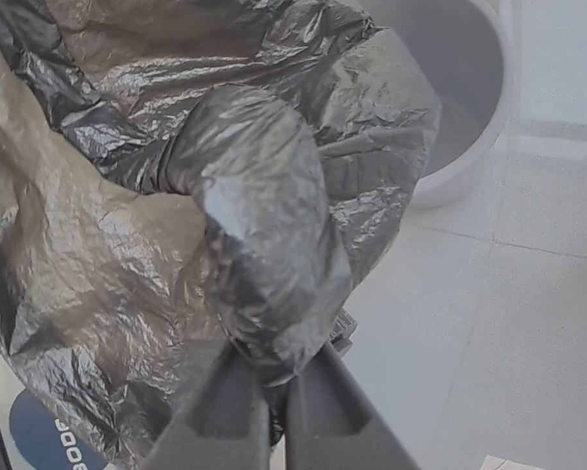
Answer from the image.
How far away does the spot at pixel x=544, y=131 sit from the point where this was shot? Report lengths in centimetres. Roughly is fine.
39 cm
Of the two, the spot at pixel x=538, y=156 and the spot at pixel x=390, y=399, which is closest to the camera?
the spot at pixel x=538, y=156
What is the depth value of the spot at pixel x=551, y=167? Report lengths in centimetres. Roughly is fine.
39 cm
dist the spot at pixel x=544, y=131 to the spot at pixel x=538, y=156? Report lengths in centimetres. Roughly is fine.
4 cm
